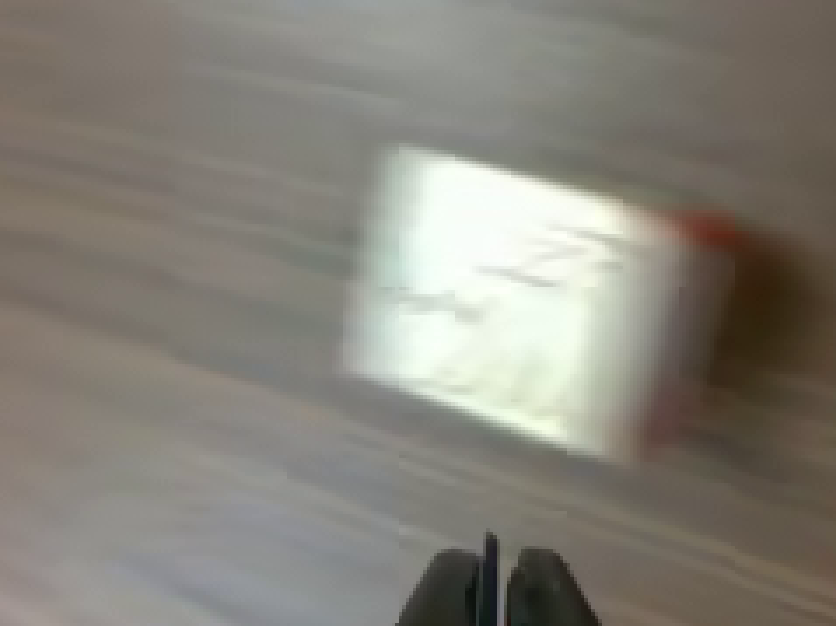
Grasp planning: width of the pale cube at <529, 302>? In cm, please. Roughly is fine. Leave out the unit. 3
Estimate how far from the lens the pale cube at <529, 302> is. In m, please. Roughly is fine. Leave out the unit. 0.13
